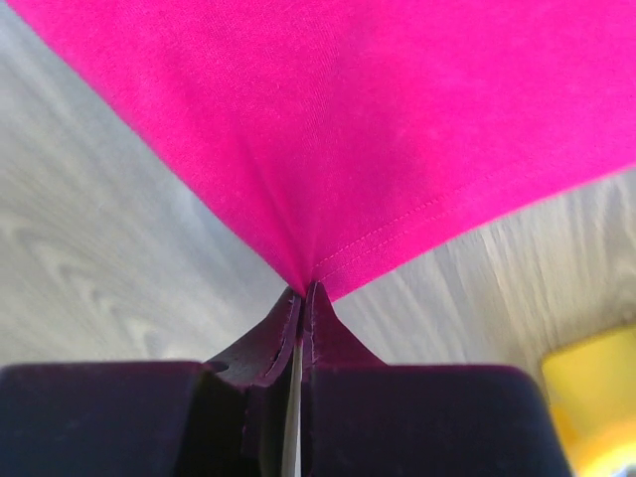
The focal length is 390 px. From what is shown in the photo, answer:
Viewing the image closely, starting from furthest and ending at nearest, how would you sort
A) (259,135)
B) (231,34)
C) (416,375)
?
(259,135) → (231,34) → (416,375)

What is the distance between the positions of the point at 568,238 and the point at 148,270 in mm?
181

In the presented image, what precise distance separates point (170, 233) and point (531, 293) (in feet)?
0.549

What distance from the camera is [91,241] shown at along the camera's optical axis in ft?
0.489

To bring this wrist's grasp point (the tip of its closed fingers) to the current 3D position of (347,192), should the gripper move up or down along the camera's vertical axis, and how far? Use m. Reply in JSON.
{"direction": "up", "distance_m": 0.038}

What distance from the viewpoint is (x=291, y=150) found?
138mm

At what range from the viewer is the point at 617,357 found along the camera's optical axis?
0.198m

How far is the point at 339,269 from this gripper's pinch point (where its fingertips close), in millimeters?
23

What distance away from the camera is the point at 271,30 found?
11.4 cm

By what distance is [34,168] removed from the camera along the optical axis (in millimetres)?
131

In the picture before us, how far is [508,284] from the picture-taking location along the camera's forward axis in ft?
0.605

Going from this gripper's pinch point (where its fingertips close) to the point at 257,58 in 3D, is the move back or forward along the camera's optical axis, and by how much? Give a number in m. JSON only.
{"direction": "back", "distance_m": 0.031}

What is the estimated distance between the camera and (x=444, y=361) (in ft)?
0.699

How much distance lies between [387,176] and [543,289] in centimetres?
10.5

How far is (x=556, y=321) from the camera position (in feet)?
0.670

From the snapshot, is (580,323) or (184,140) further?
(580,323)

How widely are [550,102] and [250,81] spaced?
0.102 meters

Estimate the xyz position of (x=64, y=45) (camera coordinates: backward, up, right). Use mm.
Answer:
(-111, 56, -73)

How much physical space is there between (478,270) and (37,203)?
179mm

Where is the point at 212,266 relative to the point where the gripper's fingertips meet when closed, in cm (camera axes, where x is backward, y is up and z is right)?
(-1.3, 0.9, -3.9)

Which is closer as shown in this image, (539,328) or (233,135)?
(233,135)

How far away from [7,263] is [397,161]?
15.4 centimetres

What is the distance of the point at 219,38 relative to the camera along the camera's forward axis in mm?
114

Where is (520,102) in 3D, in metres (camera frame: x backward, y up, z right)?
(-0.133, 0.047, 0.068)

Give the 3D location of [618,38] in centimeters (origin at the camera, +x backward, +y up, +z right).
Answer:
(-12.3, 6.4, 9.4)

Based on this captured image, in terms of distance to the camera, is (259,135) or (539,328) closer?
(259,135)

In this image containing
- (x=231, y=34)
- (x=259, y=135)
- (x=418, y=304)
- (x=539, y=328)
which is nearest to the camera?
(x=231, y=34)
